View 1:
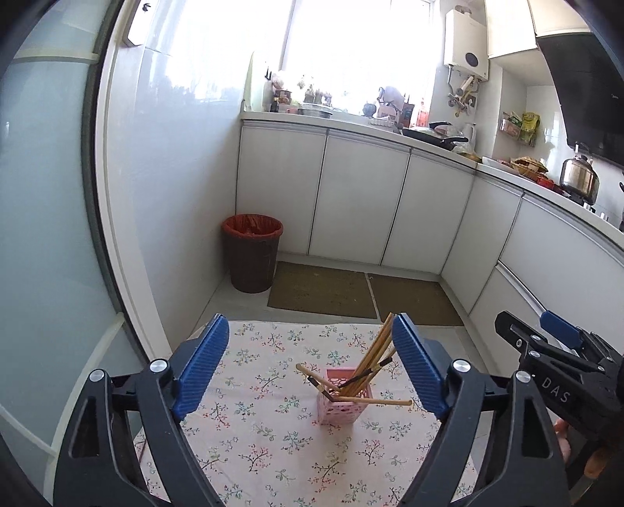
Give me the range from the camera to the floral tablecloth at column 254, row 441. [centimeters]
31.6
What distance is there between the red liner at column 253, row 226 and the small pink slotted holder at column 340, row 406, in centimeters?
95.0
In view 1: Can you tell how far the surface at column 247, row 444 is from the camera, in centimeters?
30.8
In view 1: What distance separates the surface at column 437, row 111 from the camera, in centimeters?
132.7
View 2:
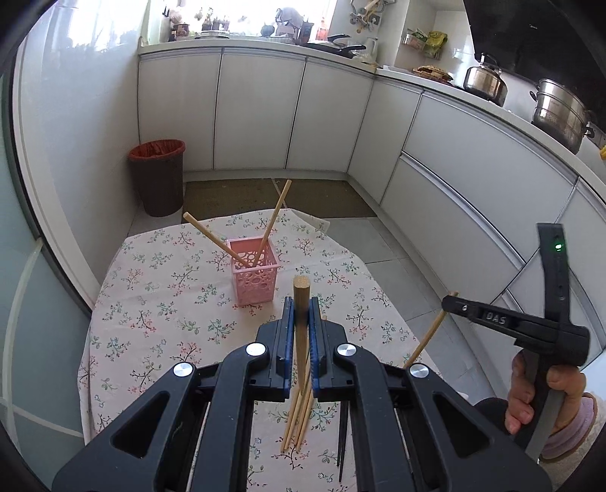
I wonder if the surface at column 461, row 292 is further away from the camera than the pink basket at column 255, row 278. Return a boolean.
True
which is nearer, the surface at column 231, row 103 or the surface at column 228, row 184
surface at column 231, row 103
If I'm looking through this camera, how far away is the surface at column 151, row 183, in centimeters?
79.9
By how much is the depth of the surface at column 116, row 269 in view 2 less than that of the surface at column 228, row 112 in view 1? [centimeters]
39.9
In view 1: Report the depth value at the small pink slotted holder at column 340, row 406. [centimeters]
32.2
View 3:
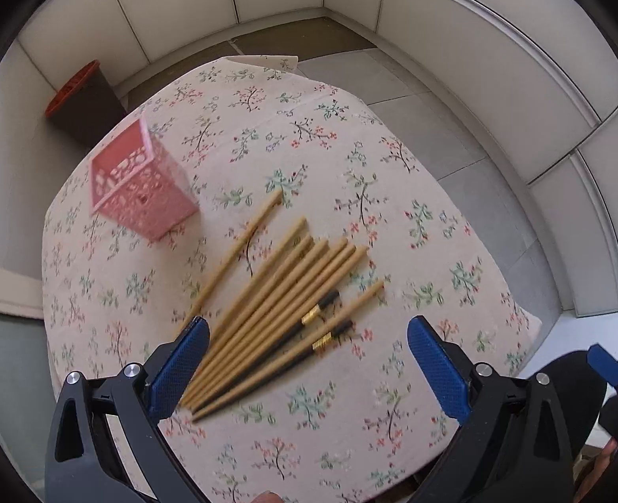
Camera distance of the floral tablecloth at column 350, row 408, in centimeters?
18.6
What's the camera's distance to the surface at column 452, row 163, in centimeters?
55.4
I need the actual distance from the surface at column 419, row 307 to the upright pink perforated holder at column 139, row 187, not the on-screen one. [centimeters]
25.8
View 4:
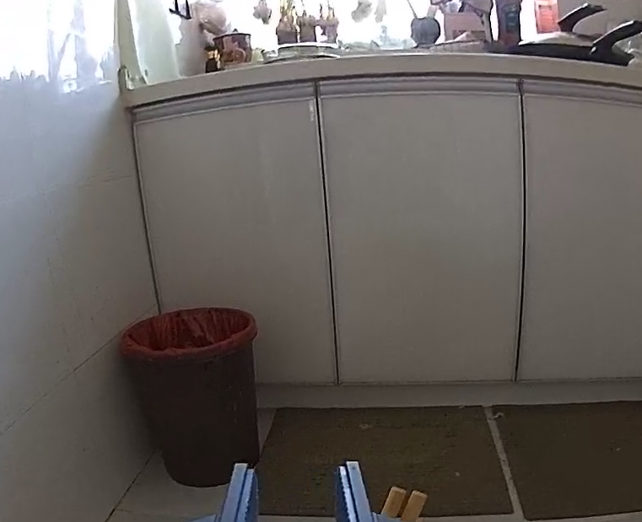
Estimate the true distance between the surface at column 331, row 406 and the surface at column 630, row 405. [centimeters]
75.4
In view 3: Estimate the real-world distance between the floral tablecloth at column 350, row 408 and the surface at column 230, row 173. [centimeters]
26.3
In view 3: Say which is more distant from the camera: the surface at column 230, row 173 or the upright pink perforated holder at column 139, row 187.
surface at column 230, row 173
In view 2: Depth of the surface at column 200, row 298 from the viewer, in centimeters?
40.3
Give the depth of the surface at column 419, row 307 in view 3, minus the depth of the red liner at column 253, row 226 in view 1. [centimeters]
-92.2
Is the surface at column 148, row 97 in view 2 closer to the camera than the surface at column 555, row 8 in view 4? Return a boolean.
True
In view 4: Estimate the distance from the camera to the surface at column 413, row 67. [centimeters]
95.6
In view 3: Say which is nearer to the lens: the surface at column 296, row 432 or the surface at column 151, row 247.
surface at column 296, row 432
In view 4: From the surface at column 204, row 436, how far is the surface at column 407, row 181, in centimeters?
63.0
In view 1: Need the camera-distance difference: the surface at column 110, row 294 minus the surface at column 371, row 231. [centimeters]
-94.9
